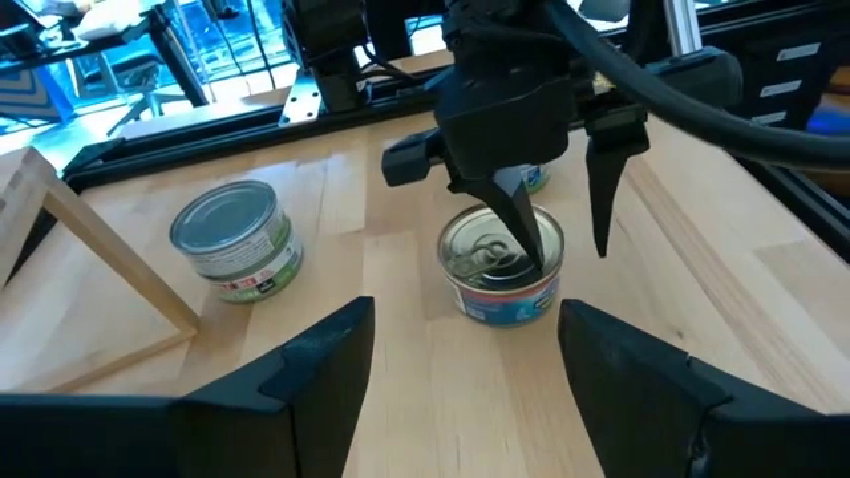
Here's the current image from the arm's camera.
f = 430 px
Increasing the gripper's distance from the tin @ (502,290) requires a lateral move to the left.
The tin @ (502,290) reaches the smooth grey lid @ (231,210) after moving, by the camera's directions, 20.2 cm left, 5.5 cm up and 7.5 cm forward.
